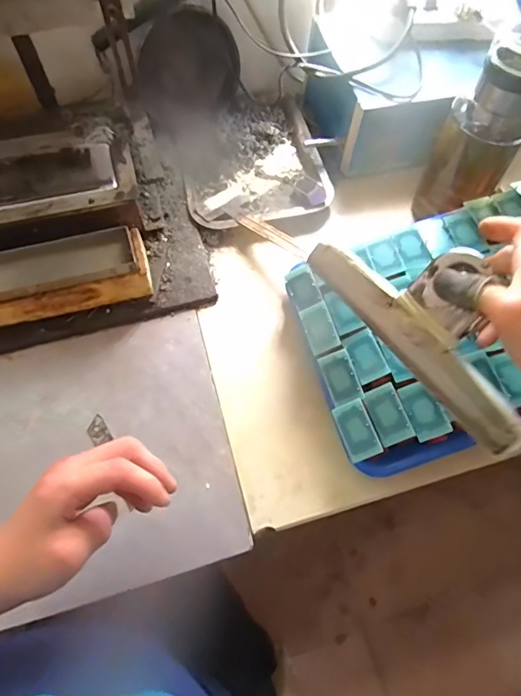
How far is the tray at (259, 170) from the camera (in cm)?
61.6
